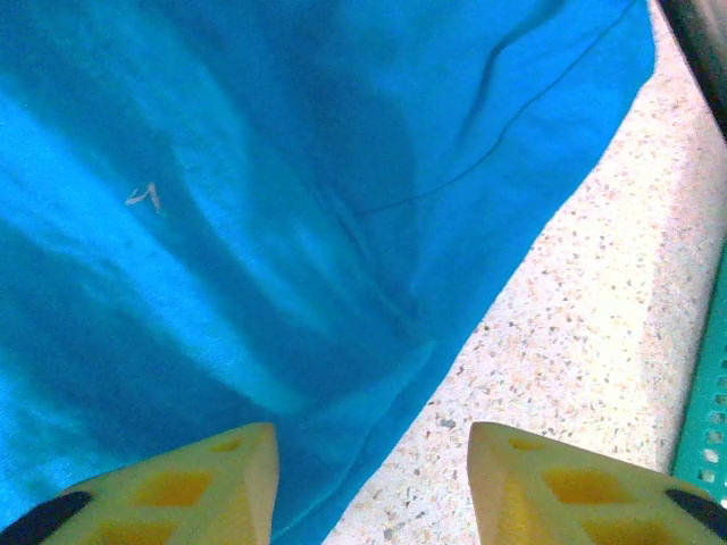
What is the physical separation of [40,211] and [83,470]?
0.211ft

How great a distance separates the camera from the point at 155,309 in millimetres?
117

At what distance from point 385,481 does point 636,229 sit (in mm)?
194

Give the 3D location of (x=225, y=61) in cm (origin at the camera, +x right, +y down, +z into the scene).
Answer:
(-4.1, -6.4, 13.0)

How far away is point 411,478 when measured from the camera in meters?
0.160

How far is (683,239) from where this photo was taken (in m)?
0.269

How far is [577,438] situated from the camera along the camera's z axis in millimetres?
208

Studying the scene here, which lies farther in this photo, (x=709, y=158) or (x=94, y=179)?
(x=709, y=158)

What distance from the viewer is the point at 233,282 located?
5.01 inches

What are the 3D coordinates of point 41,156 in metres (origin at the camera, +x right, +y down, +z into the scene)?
(-0.079, -0.030, 0.107)

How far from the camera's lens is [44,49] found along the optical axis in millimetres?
108

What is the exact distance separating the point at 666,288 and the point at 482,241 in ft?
0.496

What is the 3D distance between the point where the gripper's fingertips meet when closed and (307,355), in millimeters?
50

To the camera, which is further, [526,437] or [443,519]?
[443,519]

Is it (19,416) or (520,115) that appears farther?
(520,115)

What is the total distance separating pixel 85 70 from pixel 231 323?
75 mm

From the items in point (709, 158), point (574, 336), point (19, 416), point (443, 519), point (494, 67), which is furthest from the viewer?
point (709, 158)

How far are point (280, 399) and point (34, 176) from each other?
0.282ft

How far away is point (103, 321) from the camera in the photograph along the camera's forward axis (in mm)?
112

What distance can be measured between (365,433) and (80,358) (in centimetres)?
8.6

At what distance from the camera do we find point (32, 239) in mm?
105

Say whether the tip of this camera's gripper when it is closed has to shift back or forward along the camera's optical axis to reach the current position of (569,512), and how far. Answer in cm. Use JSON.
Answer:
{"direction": "back", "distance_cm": 3.4}

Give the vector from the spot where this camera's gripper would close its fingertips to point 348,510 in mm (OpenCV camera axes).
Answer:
(-7, 43, 53)

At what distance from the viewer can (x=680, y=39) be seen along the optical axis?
284 millimetres

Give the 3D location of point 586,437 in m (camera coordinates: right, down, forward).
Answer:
(0.106, 0.077, 0.212)

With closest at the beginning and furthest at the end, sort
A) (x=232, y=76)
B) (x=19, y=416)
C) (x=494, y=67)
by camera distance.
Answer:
(x=19, y=416), (x=232, y=76), (x=494, y=67)

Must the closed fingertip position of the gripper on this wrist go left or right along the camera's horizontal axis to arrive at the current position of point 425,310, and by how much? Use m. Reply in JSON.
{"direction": "right", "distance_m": 0.020}
